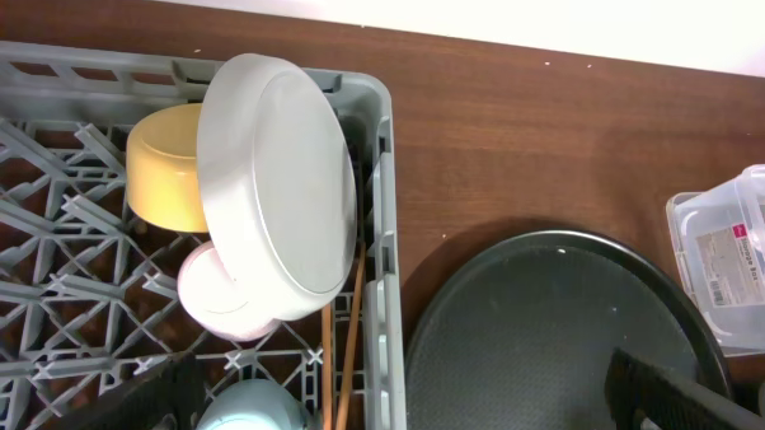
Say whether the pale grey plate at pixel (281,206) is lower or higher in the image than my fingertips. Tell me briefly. In the image, the pale grey plate at pixel (281,206) appears higher than the fingertips.
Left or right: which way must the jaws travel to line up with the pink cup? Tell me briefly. I'd say left.
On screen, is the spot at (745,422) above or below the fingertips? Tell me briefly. The spot at (745,422) appears below the fingertips in the photo.
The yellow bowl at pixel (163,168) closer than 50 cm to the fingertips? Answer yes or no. Yes
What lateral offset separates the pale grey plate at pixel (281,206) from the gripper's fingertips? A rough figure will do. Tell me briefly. It comes to 7 cm left.
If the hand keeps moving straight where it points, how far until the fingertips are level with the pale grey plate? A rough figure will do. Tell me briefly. Around 15 cm to go.
